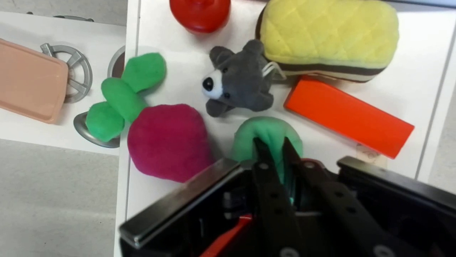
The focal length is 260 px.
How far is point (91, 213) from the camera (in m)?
1.180
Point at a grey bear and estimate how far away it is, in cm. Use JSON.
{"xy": [242, 80], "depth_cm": 16.0}
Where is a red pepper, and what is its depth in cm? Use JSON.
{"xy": [201, 13], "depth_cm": 16.2}
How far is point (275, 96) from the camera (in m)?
0.212
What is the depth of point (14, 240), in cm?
123.0
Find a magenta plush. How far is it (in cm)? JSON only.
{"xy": [171, 143], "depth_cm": 18.3}
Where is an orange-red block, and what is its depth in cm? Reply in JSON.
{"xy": [349, 116], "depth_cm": 19.7}
